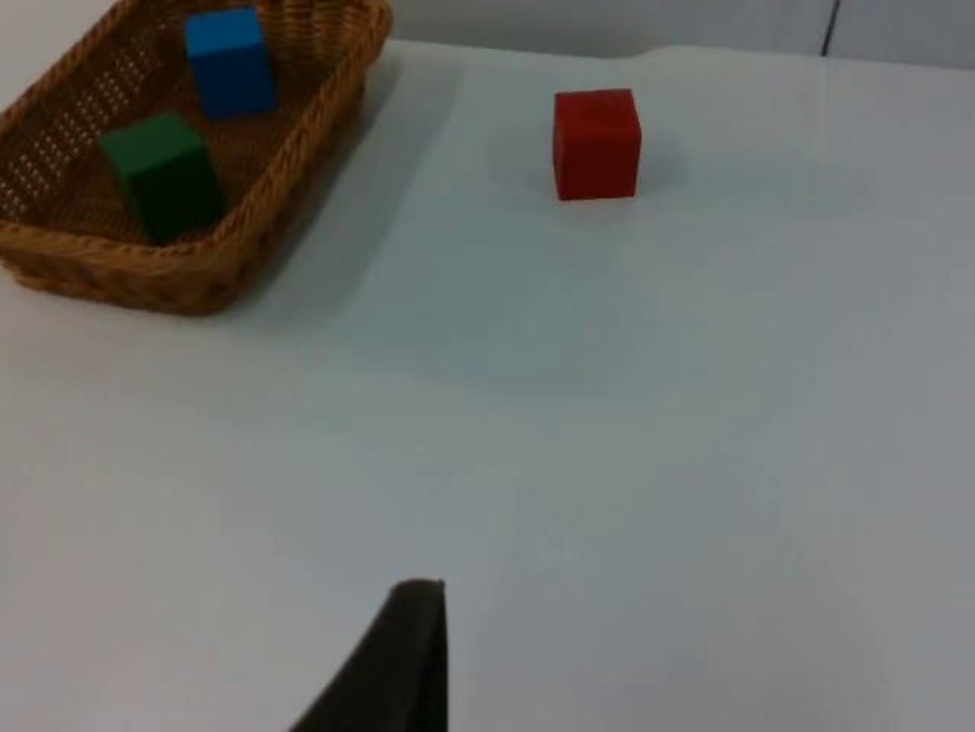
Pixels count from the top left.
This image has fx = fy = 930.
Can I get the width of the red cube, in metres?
0.054 metres.
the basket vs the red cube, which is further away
The red cube.
